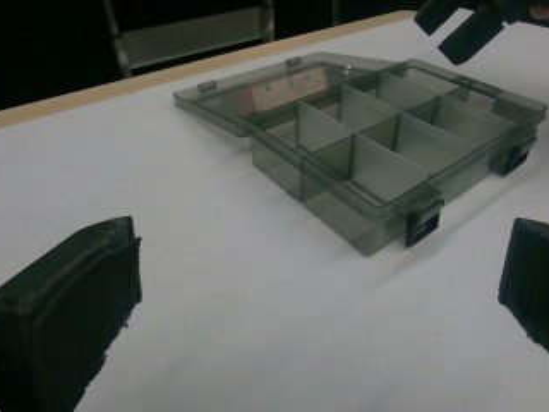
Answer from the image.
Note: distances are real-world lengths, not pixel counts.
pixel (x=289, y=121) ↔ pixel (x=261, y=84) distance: 13.3 centimeters
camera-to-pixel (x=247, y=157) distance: 31.2 centimeters
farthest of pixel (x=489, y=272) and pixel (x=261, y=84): pixel (x=261, y=84)
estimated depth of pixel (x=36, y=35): 111.8 centimeters
